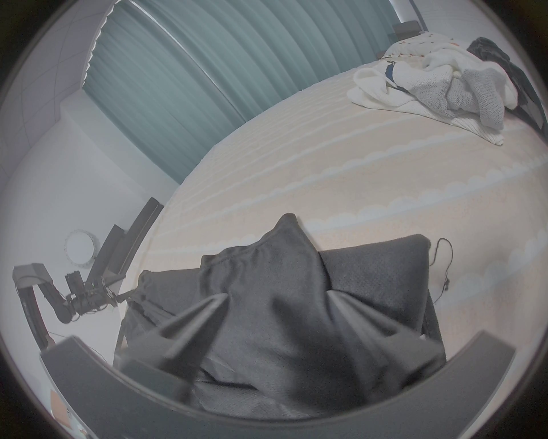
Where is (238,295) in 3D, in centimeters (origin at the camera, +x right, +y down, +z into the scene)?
(-3.7, 7.9, 14.2)

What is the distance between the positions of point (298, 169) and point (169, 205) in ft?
2.781

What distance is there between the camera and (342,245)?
117 millimetres

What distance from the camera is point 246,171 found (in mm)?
336

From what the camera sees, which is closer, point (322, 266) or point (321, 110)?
point (322, 266)

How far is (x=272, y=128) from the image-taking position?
467 millimetres

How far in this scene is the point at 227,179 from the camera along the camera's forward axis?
38.3 centimetres

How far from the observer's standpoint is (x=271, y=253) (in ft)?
0.505

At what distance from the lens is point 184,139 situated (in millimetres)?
1548

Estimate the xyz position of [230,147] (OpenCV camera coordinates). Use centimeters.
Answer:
(-21.2, -34.9, 66.4)

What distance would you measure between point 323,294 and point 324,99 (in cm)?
55.0

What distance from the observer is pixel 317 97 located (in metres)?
0.451

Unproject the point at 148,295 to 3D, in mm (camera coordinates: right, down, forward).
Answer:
(-294, 179, 258)

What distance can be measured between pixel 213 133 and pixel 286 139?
157.6cm

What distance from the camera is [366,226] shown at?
0.113 meters

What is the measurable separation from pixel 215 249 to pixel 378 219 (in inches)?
8.51

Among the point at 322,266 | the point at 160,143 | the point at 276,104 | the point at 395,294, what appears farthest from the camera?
the point at 160,143

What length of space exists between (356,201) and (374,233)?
0.038 metres

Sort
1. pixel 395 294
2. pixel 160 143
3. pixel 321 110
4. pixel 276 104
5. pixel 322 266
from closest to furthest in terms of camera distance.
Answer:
1. pixel 395 294
2. pixel 322 266
3. pixel 321 110
4. pixel 276 104
5. pixel 160 143

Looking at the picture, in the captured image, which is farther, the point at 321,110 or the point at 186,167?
the point at 186,167

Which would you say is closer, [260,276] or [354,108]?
[260,276]

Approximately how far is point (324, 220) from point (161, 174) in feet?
8.805

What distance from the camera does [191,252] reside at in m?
0.261
